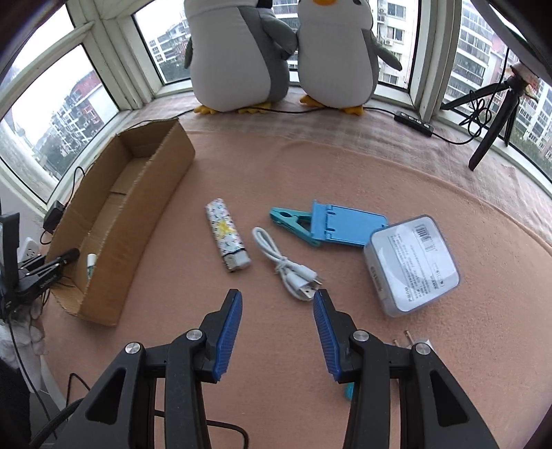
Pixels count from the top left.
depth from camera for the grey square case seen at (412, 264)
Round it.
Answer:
The distance between the camera and the grey square case seen at (412, 264) comes out to 14 cm.
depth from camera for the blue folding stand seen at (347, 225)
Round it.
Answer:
The distance between the camera and the blue folding stand seen at (347, 225) comes out to 19 cm.
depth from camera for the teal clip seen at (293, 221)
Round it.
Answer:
The distance between the camera and the teal clip seen at (293, 221) comes out to 20 cm.
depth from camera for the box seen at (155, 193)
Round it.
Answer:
The distance between the camera and the box seen at (155, 193) comes out to 22 cm.
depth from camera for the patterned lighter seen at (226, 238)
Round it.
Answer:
The distance between the camera and the patterned lighter seen at (226, 238) comes out to 20 cm.
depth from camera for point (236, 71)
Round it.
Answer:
The distance between the camera and point (236, 71) comes out to 25 cm.
